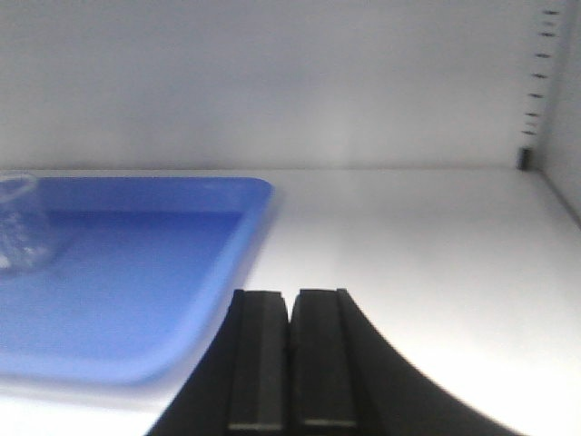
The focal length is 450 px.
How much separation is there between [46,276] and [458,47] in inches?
17.27

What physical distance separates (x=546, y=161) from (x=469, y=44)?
0.495 feet

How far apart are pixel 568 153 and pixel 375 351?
16.89 inches

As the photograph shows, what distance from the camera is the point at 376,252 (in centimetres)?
37.3

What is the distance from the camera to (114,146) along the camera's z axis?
59.3 centimetres

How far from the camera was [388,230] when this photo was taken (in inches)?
15.96

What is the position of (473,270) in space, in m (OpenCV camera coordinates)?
(0.140, 0.051, 0.344)

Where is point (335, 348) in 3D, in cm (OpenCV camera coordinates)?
(0.9, 2.8, 8.6)

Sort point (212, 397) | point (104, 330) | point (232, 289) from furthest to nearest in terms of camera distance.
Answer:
point (232, 289) > point (104, 330) > point (212, 397)

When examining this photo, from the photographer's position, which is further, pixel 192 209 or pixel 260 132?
pixel 260 132

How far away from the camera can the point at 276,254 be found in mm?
378

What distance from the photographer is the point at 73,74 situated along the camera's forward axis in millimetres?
558

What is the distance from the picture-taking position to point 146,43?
522 mm

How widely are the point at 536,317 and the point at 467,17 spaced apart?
302 millimetres

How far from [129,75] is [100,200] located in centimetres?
16.8

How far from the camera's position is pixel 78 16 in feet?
1.72

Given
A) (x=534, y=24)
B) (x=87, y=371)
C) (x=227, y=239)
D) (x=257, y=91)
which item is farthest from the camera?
(x=257, y=91)

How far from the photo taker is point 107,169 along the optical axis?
1.988 feet

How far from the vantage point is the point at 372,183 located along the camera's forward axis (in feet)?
1.64

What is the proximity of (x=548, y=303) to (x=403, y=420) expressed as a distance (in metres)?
0.29

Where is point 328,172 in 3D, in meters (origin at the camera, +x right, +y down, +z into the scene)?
(0.046, -0.038, 0.535)

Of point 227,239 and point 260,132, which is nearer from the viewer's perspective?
point 227,239

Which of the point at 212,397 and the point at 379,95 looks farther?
the point at 379,95
